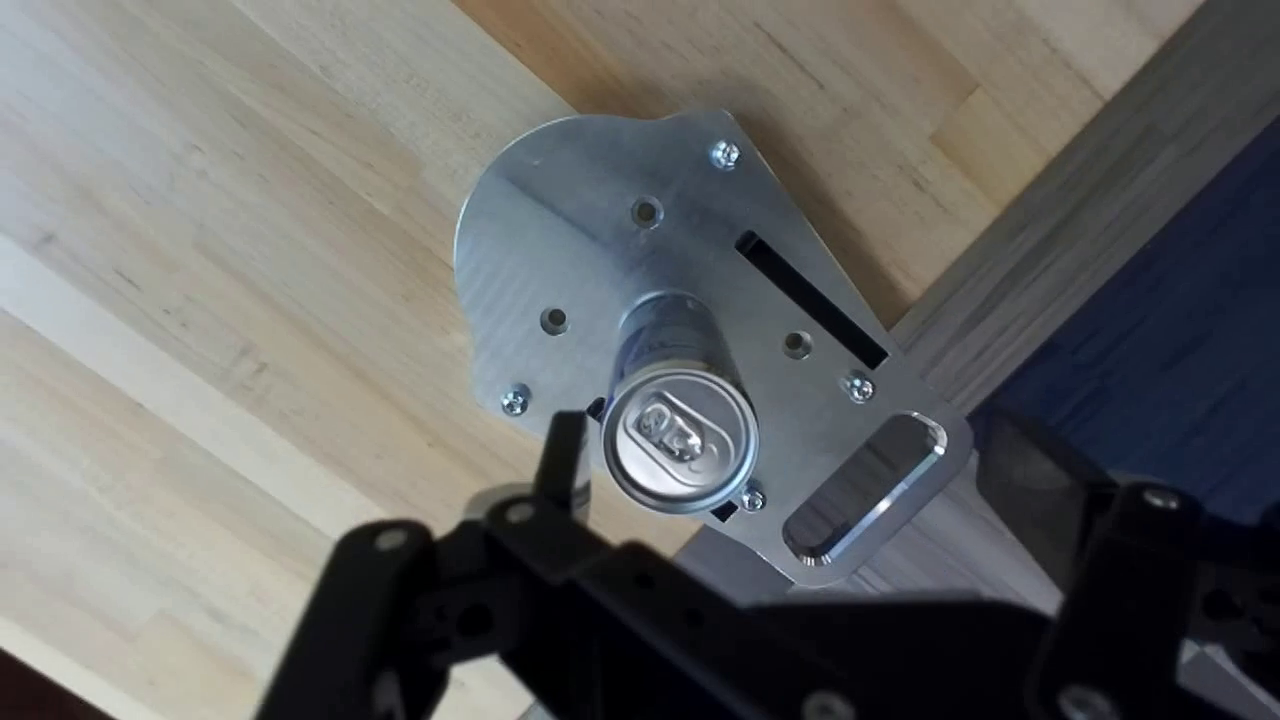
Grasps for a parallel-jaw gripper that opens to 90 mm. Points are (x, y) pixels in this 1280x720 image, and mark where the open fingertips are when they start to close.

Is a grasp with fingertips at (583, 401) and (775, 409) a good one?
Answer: Yes

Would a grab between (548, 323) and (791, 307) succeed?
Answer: No

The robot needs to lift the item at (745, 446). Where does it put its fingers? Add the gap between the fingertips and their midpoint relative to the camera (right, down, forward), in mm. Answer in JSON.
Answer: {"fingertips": [[580, 417], [777, 402]], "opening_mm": 72, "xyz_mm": [12, 17, 269]}

